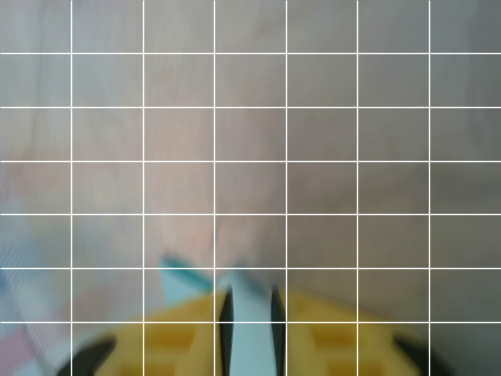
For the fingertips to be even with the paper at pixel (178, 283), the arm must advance 32 millimeters.
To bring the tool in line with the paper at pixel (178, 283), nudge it left.
